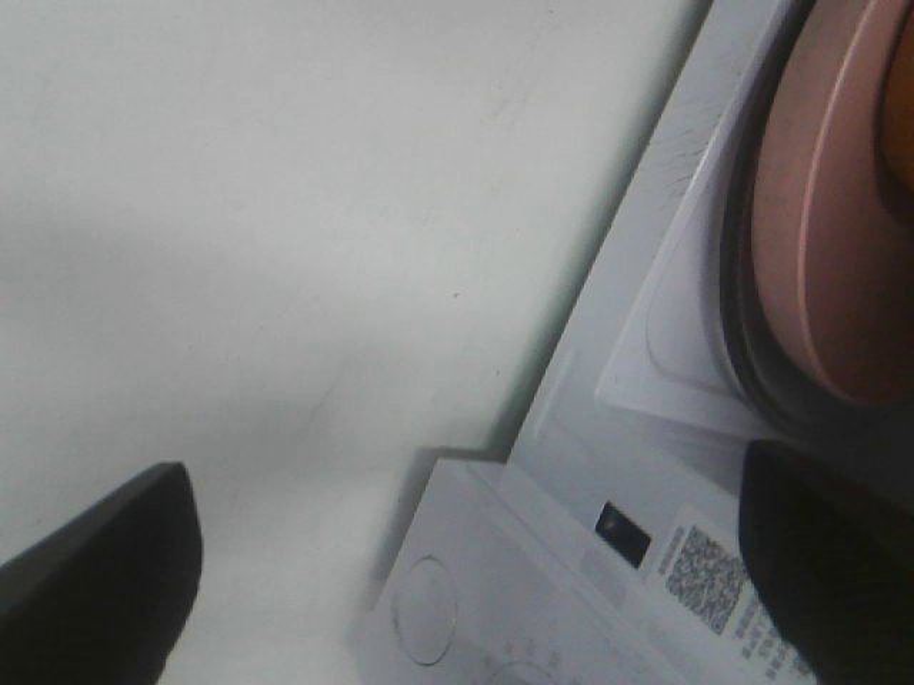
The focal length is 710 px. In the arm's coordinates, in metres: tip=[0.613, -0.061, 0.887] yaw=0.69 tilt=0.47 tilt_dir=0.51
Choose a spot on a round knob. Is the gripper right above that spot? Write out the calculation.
Round knob: pixel (424, 612)
Going straight down, the gripper lands at: (262, 252)
Gap right in the picture ≈ 0.031 m
Gap up in the picture ≈ -0.119 m
Picture right, in the arm's axes = (cos(yaw), sin(yaw)) = (cos(0.69), sin(0.69)) = (0.771, 0.637)
Picture up, in the arm's axes = (-sin(yaw), cos(yaw)) = (-0.637, 0.771)
Move = gap right · picture right + gap up · picture up = 0.031 · (0.771, 0.637) + (-0.119) · (-0.637, 0.771) = (0.100, -0.072) m
New position = tip + move = (0.613, -0.061) + (0.100, -0.072) = (0.713, -0.133) m
Length of the move = √(0.100² + (-0.072)²) = 0.123 m
Lined up (within 0.02 m)? 0.123 ≥ 0.02, so no
